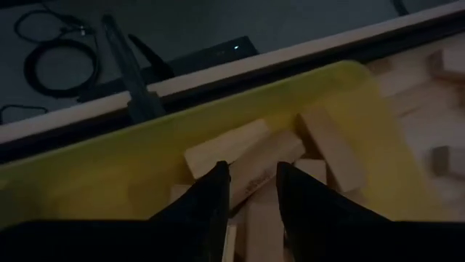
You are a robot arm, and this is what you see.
The width of the tan wooden block at pixel (223,148) is 2.3cm.
In the real world, the longest dimension of the tan wooden block at pixel (223,148) is about 7.1cm.
The range from the camera to the tan wooden block at pixel (223,148) is 18.7cm.
